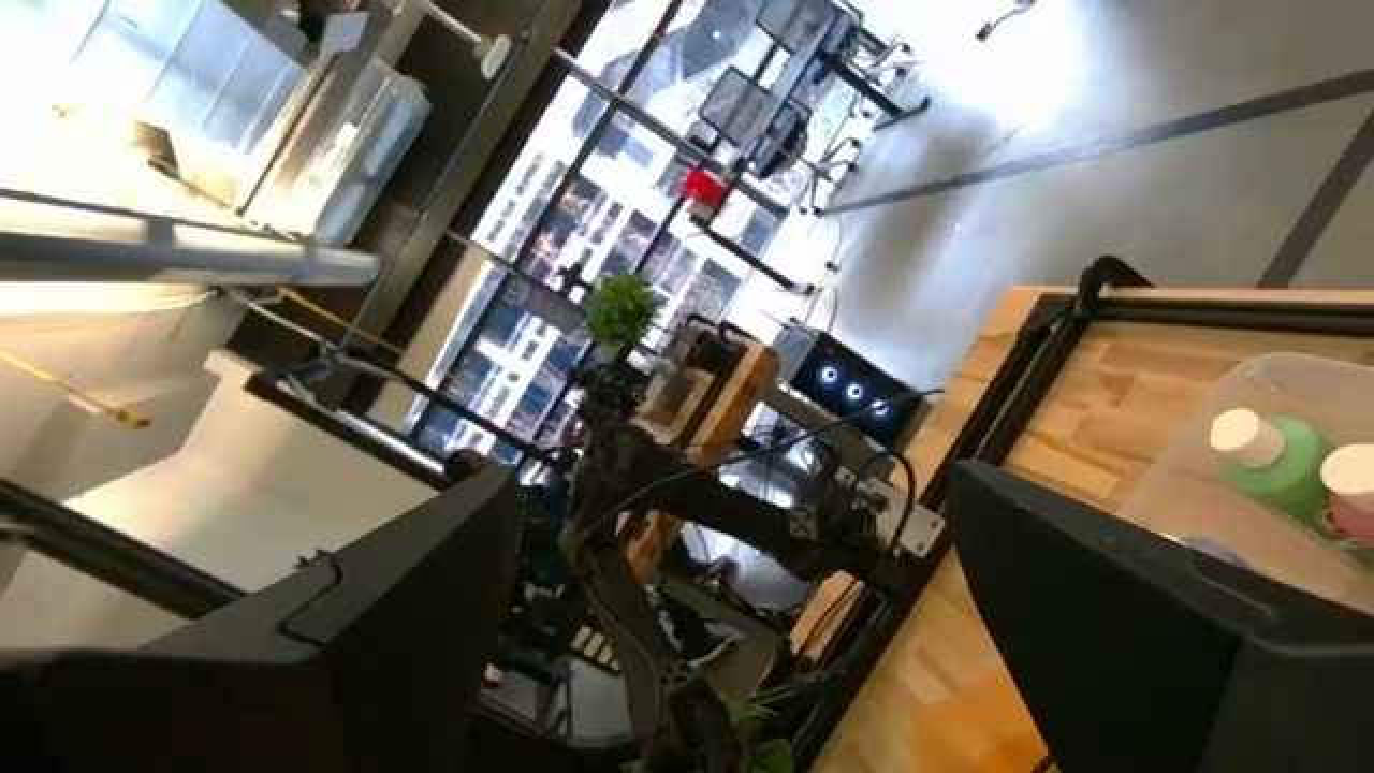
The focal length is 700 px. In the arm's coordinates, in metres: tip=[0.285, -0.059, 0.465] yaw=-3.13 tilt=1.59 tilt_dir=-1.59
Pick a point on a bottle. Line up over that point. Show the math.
Bottle: at (1276, 449)
Where the gripper would land: below the image
Gap right in the image ≈ 0.077 m
Gap up in the image ≈ 0.250 m
Image right, in the arm's axes = (cos(yaw), sin(yaw)) = (cos(-3.13), sin(-3.13)) = (-1.000, -0.012)
Image up, in the arm's axes = (-sin(yaw), cos(yaw)) = (0.012, -1.000)
Move = gap right × image right + gap up × image up = 0.077 × (-1.000, -0.012) + 0.250 × (0.012, -1.000) = (-0.074, -0.251) m
New position = tip + move = (0.285, -0.059) + (-0.074, -0.251) = (0.211, -0.310) m
Distance to move = √((-0.074)² + (-0.251)²) = 0.262 m
Lined up already (within 0.02 m)? 0.262 ≥ 0.02, so no
